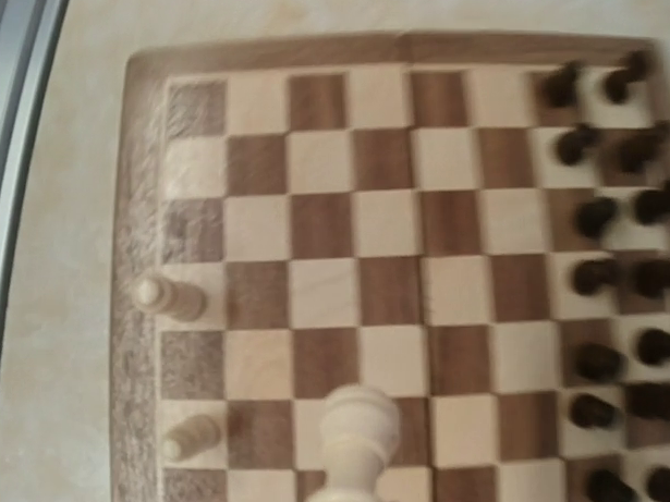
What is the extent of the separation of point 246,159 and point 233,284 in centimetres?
5.9

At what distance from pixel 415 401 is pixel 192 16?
24.2cm

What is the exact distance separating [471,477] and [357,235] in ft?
0.385

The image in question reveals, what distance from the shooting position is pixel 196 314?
0.241 meters

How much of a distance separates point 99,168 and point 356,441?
237mm

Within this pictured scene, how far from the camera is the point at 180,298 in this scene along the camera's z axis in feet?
0.734

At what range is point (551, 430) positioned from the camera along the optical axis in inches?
9.05

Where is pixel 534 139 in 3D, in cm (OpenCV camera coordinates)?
(9.5, -5.3, 25.5)

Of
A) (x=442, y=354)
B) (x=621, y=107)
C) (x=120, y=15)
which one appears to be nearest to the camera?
(x=442, y=354)

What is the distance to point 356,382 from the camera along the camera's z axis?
236 millimetres

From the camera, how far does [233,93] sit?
0.265m

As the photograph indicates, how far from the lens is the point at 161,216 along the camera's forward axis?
25.4cm

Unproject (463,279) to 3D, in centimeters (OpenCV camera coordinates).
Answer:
(5.7, 1.3, 24.3)

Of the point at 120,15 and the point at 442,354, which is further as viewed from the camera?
the point at 120,15

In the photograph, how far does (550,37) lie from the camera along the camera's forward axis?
266mm

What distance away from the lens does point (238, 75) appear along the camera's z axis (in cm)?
26.7

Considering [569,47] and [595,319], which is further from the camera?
[569,47]

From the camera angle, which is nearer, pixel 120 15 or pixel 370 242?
pixel 370 242

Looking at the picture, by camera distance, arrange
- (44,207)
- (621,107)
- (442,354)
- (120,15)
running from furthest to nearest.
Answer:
(120,15) > (44,207) > (621,107) > (442,354)

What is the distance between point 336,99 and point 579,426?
0.187m

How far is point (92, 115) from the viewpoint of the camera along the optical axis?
29.1 cm

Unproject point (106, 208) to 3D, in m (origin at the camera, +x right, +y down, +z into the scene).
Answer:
(-0.121, -0.022, 0.280)

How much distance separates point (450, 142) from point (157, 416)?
184mm
